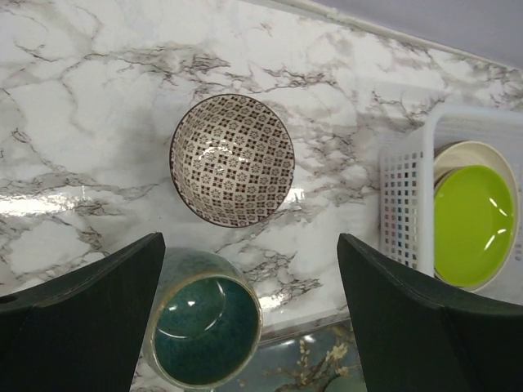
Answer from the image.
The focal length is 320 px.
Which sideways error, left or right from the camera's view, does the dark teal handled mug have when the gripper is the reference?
left

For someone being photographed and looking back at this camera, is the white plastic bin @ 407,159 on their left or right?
left

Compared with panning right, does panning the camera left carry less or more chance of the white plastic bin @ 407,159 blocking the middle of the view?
less

